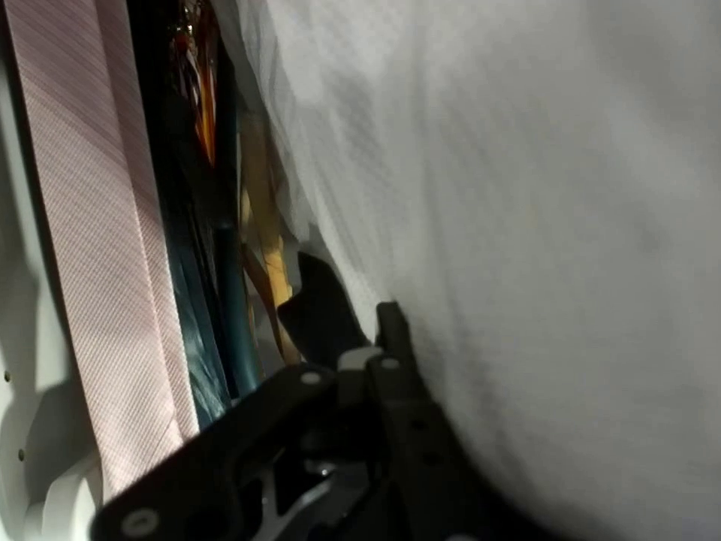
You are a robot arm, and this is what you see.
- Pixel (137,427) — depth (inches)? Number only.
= 7.9
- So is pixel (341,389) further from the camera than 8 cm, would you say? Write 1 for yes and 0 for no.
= 1
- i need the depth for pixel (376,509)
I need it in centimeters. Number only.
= 8.6
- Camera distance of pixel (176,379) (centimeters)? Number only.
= 21.5
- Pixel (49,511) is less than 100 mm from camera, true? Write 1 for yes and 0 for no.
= 0
